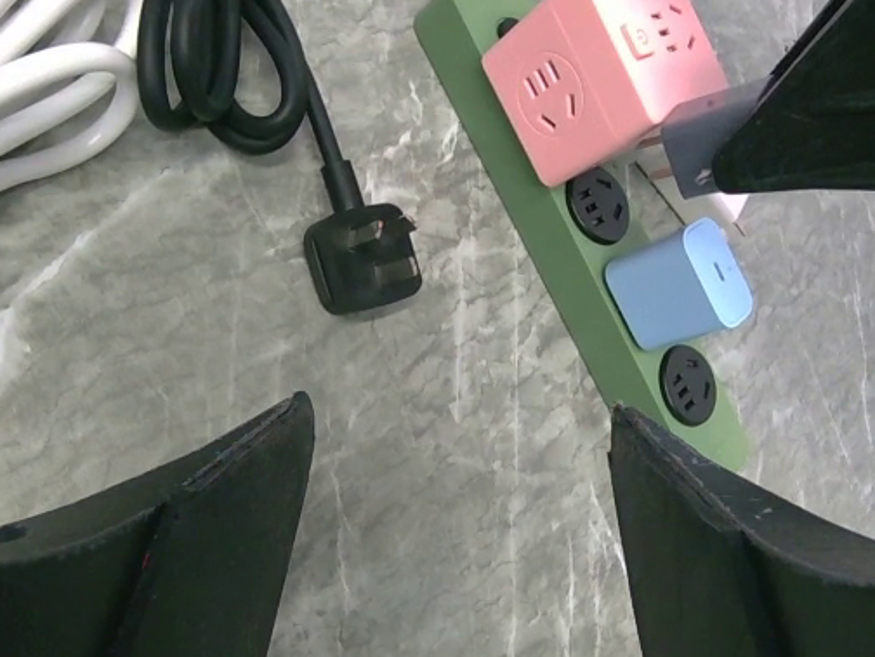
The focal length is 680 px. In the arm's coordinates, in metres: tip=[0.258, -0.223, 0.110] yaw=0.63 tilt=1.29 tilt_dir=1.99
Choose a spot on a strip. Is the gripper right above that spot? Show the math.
Strip: pixel (724, 438)
Spot straight below the gripper: (298, 467)
Error right in the image ≈ 0.188 m
Error up in the image ≈ 0.027 m
Image right, in the arm's axes = (cos(yaw), sin(yaw)) = (cos(0.63), sin(0.63)) = (0.808, 0.589)
Image up, in the arm's axes = (-sin(yaw), cos(yaw)) = (-0.589, 0.808)
Move = error right · image right + error up · image up = 0.188 · (0.808, 0.589) + 0.027 · (-0.589, 0.808) = (0.136, 0.133) m
Target = tip + move = (0.258, -0.223) + (0.136, 0.133) = (0.394, -0.090) m
Distance to move = √(0.136² + 0.133²) = 0.190 m
Lined up (within 0.02 m)? 0.190 ≥ 0.02, so no
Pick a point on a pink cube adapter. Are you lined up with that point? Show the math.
Pink cube adapter: pixel (603, 72)
Spot straight below the gripper: (298, 467)
Error right in the image ≈ 0.062 m
Error up in the image ≈ 0.133 m
Image right, in the arm's axes = (cos(yaw), sin(yaw)) = (cos(0.63), sin(0.63)) = (0.808, 0.589)
Image up, in the arm's axes = (-sin(yaw), cos(yaw)) = (-0.589, 0.808)
Move = error right · image right + error up · image up = 0.062 · (0.808, 0.589) + 0.133 · (-0.589, 0.808) = (-0.028, 0.144) m
Target = tip + move = (0.258, -0.223) + (-0.028, 0.144) = (0.230, -0.079) m
Distance to move = √((-0.028)² + 0.144²) = 0.147 m
Lined up (within 0.02 m)? 0.147 ≥ 0.02, so no
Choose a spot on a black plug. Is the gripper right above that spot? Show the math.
Black plug: pixel (365, 263)
Spot straight below the gripper: (298, 467)
Error right in the image ≈ 0.009 m
Error up in the image ≈ 0.068 m
Image right, in the arm's axes = (cos(yaw), sin(yaw)) = (cos(0.63), sin(0.63)) = (0.808, 0.589)
Image up, in the arm's axes = (-sin(yaw), cos(yaw)) = (-0.589, 0.808)
Move = error right · image right + error up · image up = 0.009 · (0.808, 0.589) + 0.068 · (-0.589, 0.808) = (-0.033, 0.060) m
Target = tip + move = (0.258, -0.223) + (-0.033, 0.060) = (0.225, -0.163) m
Distance to move = √((-0.033)² + 0.060²) = 0.068 m
Lined up (within 0.02 m)? 0.068 ≥ 0.02, so no
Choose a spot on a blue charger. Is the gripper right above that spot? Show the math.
Blue charger: pixel (679, 284)
Spot straight below the gripper: (298, 467)
Error right in the image ≈ 0.118 m
Error up in the image ≈ 0.074 m
Image right, in the arm's axes = (cos(yaw), sin(yaw)) = (cos(0.63), sin(0.63)) = (0.808, 0.589)
Image up, in the arm's axes = (-sin(yaw), cos(yaw)) = (-0.589, 0.808)
Move = error right · image right + error up · image up = 0.118 · (0.808, 0.589) + 0.074 · (-0.589, 0.808) = (0.052, 0.129) m
Target = tip + move = (0.258, -0.223) + (0.052, 0.129) = (0.310, -0.094) m
Distance to move = √(0.052² + 0.129²) = 0.139 m
Lined up (within 0.02 m)? 0.139 ≥ 0.02, so no
